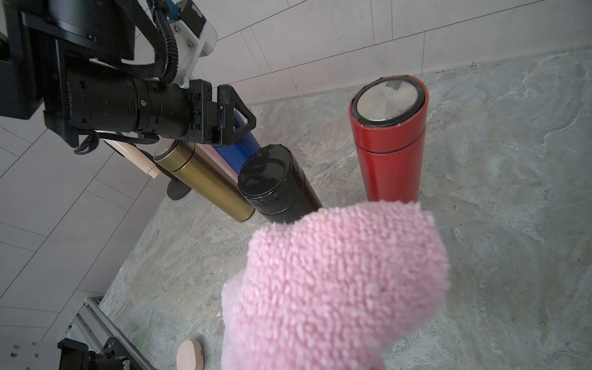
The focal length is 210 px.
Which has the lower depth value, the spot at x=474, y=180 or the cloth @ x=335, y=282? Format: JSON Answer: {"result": "cloth @ x=335, y=282"}
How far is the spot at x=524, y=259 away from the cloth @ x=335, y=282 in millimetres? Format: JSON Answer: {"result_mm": 361}
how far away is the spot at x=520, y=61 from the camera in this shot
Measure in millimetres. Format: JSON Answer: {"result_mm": 396}
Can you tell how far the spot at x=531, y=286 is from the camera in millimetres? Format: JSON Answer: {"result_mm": 248}
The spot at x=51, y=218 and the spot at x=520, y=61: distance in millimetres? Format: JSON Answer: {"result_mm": 1131}
